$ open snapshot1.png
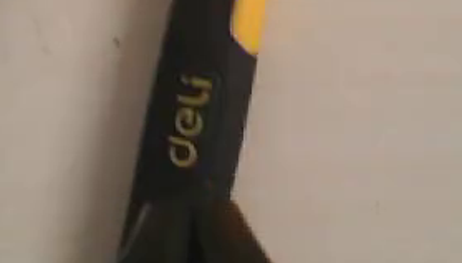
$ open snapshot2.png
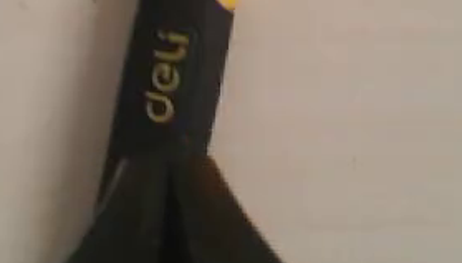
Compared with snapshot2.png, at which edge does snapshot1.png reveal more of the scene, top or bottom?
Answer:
top
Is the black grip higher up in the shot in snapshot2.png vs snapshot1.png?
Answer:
yes
